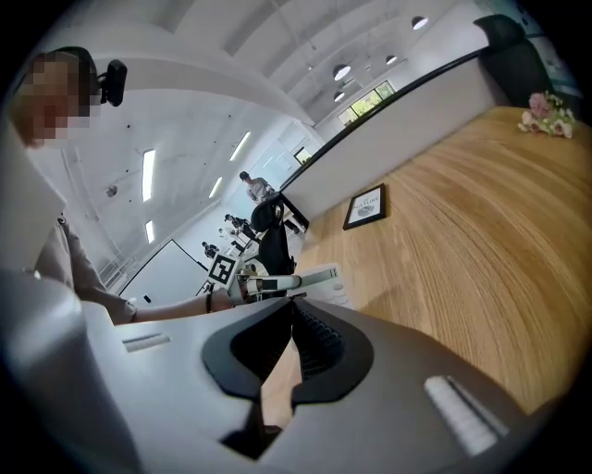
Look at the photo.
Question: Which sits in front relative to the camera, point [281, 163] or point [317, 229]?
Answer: point [317, 229]

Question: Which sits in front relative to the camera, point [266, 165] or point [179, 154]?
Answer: point [179, 154]

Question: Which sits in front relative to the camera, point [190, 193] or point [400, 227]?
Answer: point [400, 227]

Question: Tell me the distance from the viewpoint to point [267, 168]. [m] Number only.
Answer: 5.30

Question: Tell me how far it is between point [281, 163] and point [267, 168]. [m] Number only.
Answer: 0.61

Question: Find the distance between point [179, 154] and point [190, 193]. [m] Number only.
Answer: 2.43

